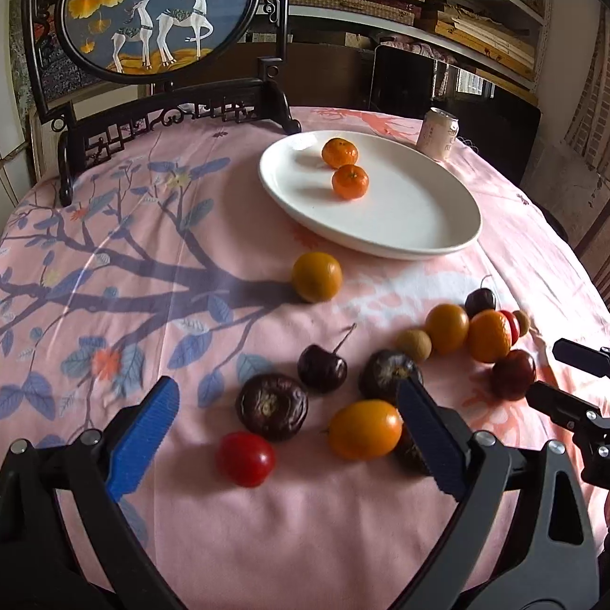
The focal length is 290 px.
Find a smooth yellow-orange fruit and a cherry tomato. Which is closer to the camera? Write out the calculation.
Smooth yellow-orange fruit: pixel (316, 272), depth ~ 19.5 cm
Cherry tomato: pixel (246, 458), depth ~ 12.4 cm
Compare the depths: 12.4 < 19.5
Closer: cherry tomato
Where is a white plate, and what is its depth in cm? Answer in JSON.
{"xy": [415, 212], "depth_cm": 29.4}
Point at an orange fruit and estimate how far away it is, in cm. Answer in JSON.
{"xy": [446, 323], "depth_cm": 17.6}
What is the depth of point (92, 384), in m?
0.159
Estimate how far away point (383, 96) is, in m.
2.195
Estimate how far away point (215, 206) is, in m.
0.275
